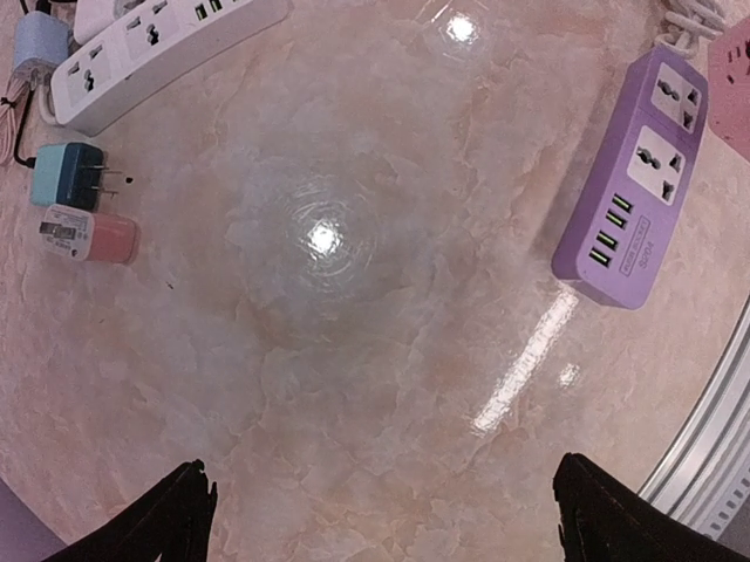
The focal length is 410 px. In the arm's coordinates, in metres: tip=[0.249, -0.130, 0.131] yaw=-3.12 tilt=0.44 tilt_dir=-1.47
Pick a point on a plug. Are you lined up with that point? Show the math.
Plug: pixel (68, 170)
Spot straight below the gripper: (388, 371)
Offset right in the image ≈ -0.187 m
Offset up in the image ≈ 0.120 m
Image right, in the arm's axes = (cos(yaw), sin(yaw)) = (cos(-3.12), sin(-3.12)) = (-1.000, -0.022)
Image up, in the arm's axes = (-sin(yaw), cos(yaw)) = (0.022, -1.000)
Move = offset right × image right + offset up × image up = -0.187 × (-1.000, -0.022) + 0.120 × (0.022, -1.000) = (0.190, -0.116) m
Target = tip + move = (0.249, -0.130) + (0.190, -0.116) = (0.439, -0.246) m
Distance to move = √(0.190² + (-0.116)²) = 0.223 m
Lined up (within 0.02 m)? 0.223 ≥ 0.02, so no
